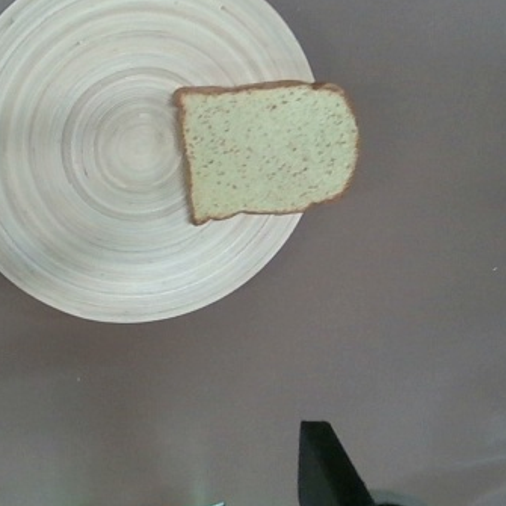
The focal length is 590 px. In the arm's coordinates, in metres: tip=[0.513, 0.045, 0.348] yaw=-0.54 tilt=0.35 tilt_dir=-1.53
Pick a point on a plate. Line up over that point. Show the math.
Plate: pixel (65, 157)
Spot straight below the gripper: (69, 135)
Error right in the picture ≈ -0.006 m
Error up in the picture ≈ -0.017 m
Picture right, in the arm's axes = (cos(yaw), sin(yaw)) = (cos(-0.54), sin(-0.54)) = (0.858, -0.514)
Picture up, in the arm's axes = (-sin(yaw), cos(yaw)) = (0.514, 0.858)
Move = error right × picture right + error up × picture up = -0.006 × (0.858, -0.514) + (-0.017) × (0.514, 0.858) = (-0.014, -0.012) m
Target = tip + move = (0.513, 0.045) + (-0.014, -0.012) = (0.499, 0.033) m
Distance to move = √((-0.014)² + (-0.012)²) = 0.018 m
Lined up before the move (within 0.02 m)? 0.018 < 0.02, so yes
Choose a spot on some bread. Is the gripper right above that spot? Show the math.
Bread: pixel (268, 147)
Spot straight below the gripper: (69, 135)
Error right in the picture ≈ 0.157 m
Error up in the picture ≈ -0.012 m
Picture right, in the arm's axes = (cos(yaw), sin(yaw)) = (cos(-0.54), sin(-0.54)) = (0.858, -0.514)
Picture up, in the arm's axes = (-sin(yaw), cos(yaw)) = (0.514, 0.858)
Move = error right × picture right + error up × picture up = 0.157 × (0.858, -0.514) + (-0.012) × (0.514, 0.858) = (0.129, -0.091) m
Target = tip + move = (0.513, 0.045) + (0.129, -0.091) = (0.642, -0.046) m
Distance to move = √(0.129² + (-0.091)²) = 0.158 m
Lined up (within 0.02 m)? 0.158 ≥ 0.02, so no
